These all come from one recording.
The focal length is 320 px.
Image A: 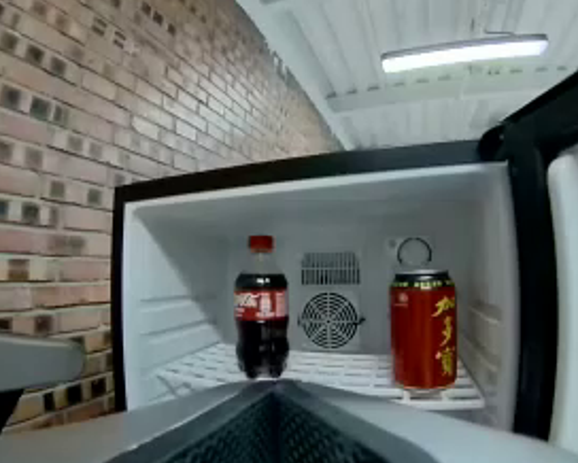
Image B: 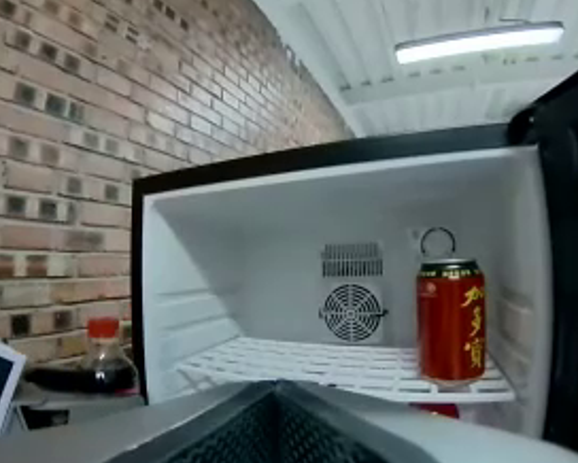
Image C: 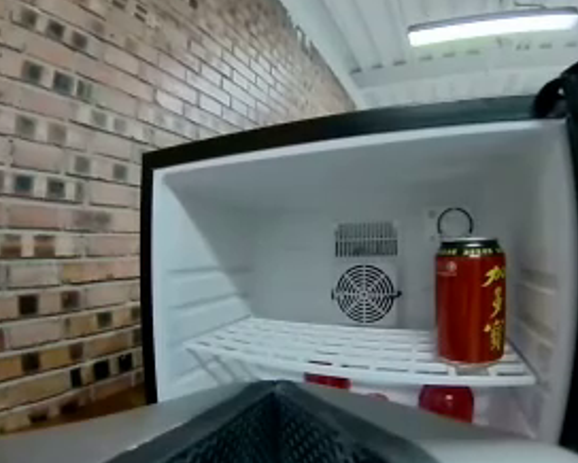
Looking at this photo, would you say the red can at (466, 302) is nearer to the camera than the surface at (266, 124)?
Yes
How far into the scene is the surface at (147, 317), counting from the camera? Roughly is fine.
33cm
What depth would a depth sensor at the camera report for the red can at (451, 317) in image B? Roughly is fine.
26cm
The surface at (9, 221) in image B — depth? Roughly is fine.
51cm
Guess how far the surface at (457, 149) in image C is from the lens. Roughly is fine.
24cm
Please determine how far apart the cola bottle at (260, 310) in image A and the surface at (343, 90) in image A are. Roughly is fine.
302cm
